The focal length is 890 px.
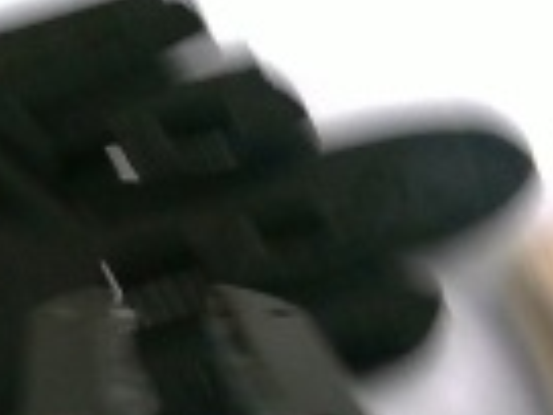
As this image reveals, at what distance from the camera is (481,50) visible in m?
0.189

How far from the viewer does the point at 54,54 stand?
17.4 cm

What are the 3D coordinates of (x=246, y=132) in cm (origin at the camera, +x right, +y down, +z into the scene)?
(-0.6, -1.3, 16.7)

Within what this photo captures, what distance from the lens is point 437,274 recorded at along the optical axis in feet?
0.487

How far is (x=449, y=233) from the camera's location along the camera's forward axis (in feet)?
0.496

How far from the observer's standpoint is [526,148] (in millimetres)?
172

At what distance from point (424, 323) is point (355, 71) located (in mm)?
63

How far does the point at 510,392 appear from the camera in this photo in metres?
0.146

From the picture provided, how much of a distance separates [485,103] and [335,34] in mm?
32

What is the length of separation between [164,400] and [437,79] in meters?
0.093

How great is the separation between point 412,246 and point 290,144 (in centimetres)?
3.2

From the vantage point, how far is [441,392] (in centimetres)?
14.2

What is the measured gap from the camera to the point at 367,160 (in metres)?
0.160

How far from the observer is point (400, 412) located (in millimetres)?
136

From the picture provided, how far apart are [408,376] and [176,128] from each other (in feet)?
0.203

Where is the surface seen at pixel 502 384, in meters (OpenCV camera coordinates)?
(0.034, 0.028, 0.146)

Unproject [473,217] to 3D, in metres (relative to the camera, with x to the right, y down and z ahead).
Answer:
(0.031, 0.002, 0.155)
